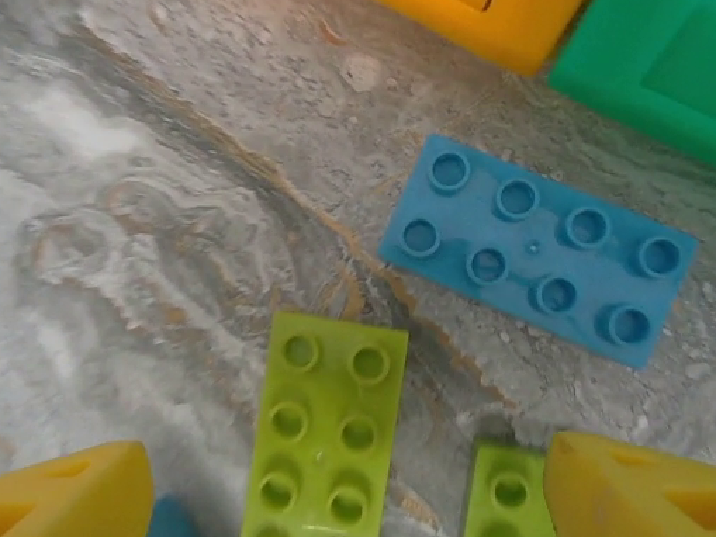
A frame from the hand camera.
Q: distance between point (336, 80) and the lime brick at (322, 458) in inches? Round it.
roughly 4in
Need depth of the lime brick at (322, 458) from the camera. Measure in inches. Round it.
roughly 5in
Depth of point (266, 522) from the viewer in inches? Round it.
roughly 5in
